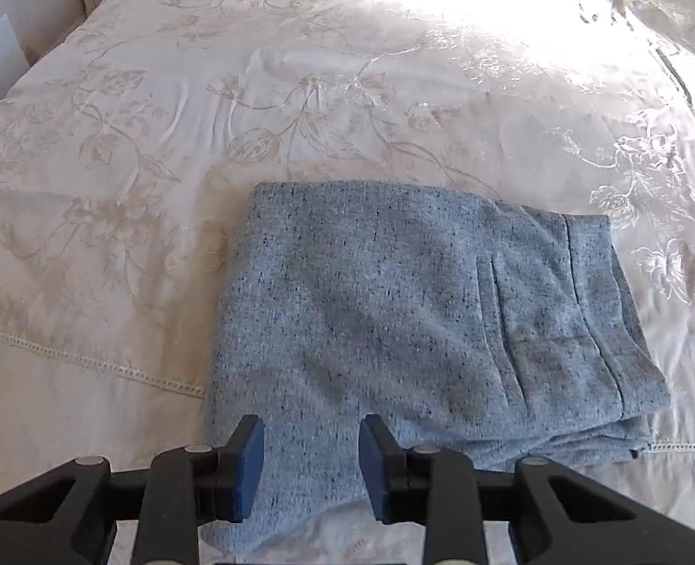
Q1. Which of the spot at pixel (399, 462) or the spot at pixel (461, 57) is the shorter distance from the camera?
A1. The spot at pixel (399, 462)

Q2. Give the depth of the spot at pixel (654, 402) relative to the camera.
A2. 0.264 m

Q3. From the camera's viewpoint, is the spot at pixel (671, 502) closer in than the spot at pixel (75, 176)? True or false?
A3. True

